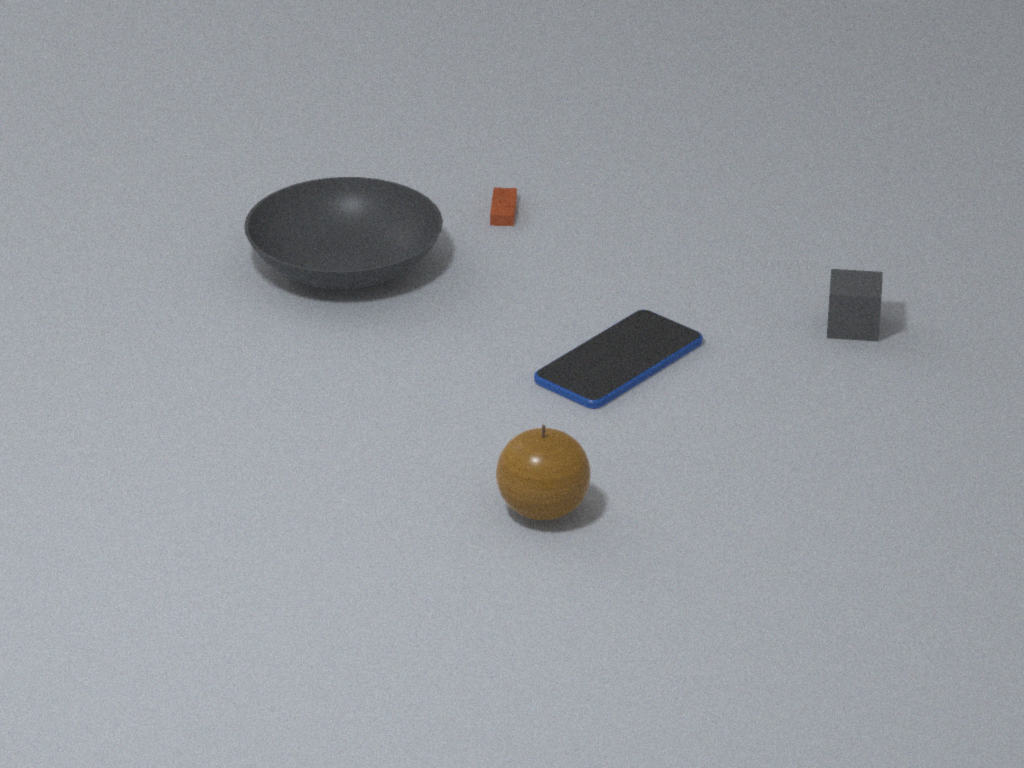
Work out how far the block at 503,207 is from the camera's viewpoint. Use m. A rough figure will do.
2.7 m
Can you tell if the phone at 618,359 is more than 2 m away from the camera? Reply YES or NO.
YES
How much distance lies between the bowl at 343,231 and the phone at 618,359, point to point, in m? A rough figure will do.
0.3 m
What's the camera's distance to the cube at 854,305, in m? A rough figure will do.
2.5 m
How far from point 510,358 is the cube at 854,305, in m? A rough figure will do.
0.3 m
I want to know how far the bowl at 343,231 is from the camera. Use m. A rough figure will do.
2.7 m
I'd like the distance from the camera to point 511,203. Use m. A rough figure will do.
2.7 m
Any idea how far the block at 503,207 is from point 846,287, in m? A rough figure will do.
0.3 m
